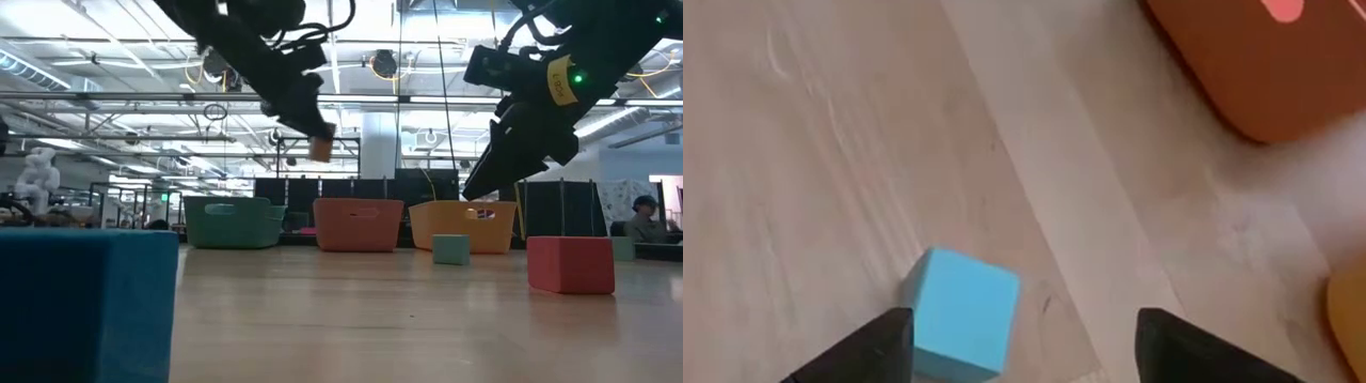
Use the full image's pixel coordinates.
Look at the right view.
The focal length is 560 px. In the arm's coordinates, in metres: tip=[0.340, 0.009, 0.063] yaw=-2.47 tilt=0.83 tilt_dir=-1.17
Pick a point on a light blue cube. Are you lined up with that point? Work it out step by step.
Light blue cube: at (964, 314)
Going straight down, the gripper lands at: (957, 375)
Offset right in the image ~ 0.000 m
Offset up in the image ~ 0.016 m
Image right, in the arm's axes = (cos(yaw), sin(yaw)) = (cos(-2.47), sin(-2.47)) = (-0.783, -0.622)
Image up, in the arm's axes = (-sin(yaw), cos(yaw)) = (0.622, -0.783)
Move = offset right * image right + offset up * image up = 0.000 * (-0.783, -0.622) + 0.016 * (0.622, -0.783) = (0.010, -0.013) m
Goal = tip + move = (0.340, 0.009) + (0.010, -0.013) = (0.350, -0.004) m
Distance to move = sqrt(0.010**2 + (-0.013)**2) = 0.016 m
Lined up (within 0.02 m)? 0.016 < 0.02, so yes
